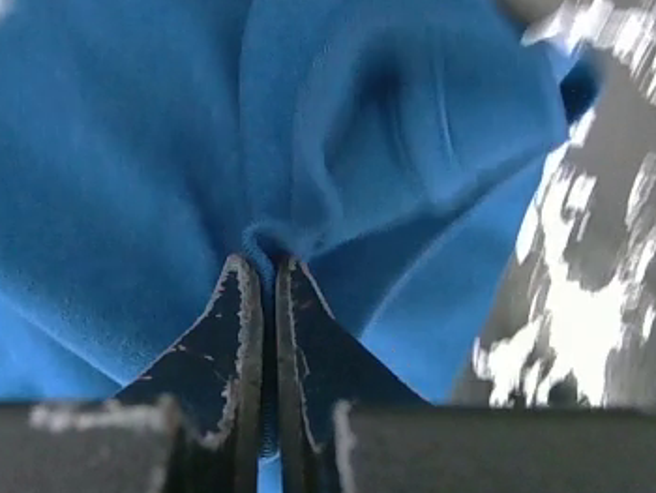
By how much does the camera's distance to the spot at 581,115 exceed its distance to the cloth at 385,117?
Approximately 67 mm
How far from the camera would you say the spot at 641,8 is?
Approximately 231 mm
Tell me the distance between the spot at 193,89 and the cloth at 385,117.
Approximately 51 mm
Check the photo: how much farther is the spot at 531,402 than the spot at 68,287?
Approximately 142 mm
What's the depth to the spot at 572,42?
Approximately 234 mm
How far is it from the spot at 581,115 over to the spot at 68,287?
Approximately 170 mm
